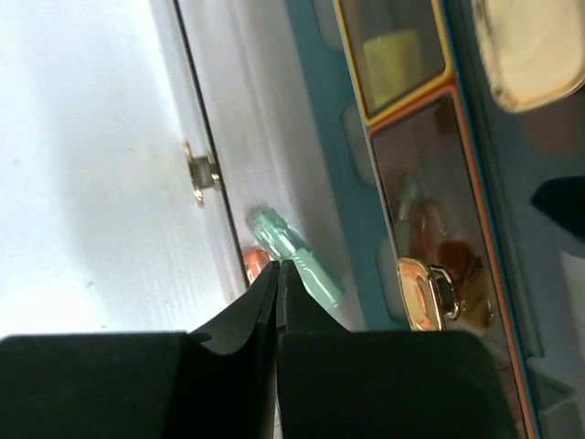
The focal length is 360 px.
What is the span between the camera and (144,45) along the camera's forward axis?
24.2 centimetres

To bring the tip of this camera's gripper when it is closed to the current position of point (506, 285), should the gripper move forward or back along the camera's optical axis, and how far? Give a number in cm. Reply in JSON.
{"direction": "back", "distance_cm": 3.8}

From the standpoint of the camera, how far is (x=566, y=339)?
94 millimetres

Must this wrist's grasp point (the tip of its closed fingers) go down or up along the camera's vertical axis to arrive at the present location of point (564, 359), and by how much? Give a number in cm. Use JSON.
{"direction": "down", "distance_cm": 1.8}

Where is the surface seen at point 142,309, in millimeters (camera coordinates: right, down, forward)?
(-103, 59, 244)

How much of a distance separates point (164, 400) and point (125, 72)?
26.0 cm

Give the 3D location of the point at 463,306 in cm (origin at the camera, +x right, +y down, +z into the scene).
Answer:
(6.3, 3.2, 13.4)

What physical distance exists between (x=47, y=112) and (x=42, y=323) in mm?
135

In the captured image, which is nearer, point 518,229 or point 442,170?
point 518,229

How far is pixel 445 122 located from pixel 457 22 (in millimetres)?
31

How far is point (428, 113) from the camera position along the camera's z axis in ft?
0.440

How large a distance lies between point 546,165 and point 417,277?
7.5cm

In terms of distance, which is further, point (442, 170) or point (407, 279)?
point (407, 279)

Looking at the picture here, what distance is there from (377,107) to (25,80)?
0.220 m

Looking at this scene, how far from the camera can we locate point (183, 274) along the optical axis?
24.9cm

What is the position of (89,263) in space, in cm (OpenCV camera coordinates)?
(-13.5, 2.7, 23.6)

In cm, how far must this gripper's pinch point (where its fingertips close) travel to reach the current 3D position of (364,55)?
10.9

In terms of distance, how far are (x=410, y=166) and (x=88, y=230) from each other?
0.672ft

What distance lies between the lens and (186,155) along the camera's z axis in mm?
249

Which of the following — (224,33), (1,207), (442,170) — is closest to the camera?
(442,170)

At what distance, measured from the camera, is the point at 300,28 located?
10.34 inches

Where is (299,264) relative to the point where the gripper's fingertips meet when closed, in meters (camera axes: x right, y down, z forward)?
(0.009, 0.012, 0.116)

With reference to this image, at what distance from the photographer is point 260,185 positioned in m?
0.260

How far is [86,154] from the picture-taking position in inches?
9.26

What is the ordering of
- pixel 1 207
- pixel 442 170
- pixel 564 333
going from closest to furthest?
pixel 564 333 < pixel 442 170 < pixel 1 207

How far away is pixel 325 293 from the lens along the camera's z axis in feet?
0.881

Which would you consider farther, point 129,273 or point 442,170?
point 129,273
